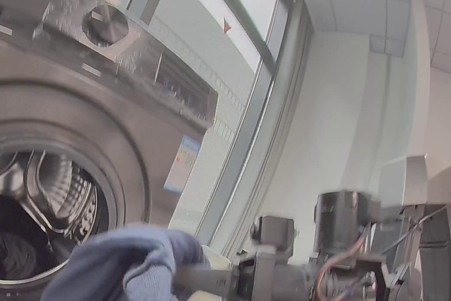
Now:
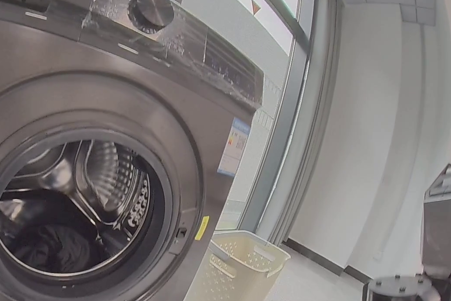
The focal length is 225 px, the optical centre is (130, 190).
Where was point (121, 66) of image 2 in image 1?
[70, 79]
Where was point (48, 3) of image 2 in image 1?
[3, 10]
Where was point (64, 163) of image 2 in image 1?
[16, 167]
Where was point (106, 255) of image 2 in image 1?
[55, 263]
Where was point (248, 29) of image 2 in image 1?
[218, 46]
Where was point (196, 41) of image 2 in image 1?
[150, 58]
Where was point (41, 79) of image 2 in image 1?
out of view
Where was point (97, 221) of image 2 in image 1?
[47, 229]
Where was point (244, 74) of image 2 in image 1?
[196, 94]
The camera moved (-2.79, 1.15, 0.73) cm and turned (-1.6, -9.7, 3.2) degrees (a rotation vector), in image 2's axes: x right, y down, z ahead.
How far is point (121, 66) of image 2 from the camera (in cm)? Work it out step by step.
Same point in image 1: (70, 79)
Lens distortion: too large to triangulate
Estimated depth ≈ 27.4 cm
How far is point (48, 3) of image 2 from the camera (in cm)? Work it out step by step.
Same point in image 1: (3, 10)
Lens distortion: too large to triangulate
Estimated depth ≈ 20.3 cm
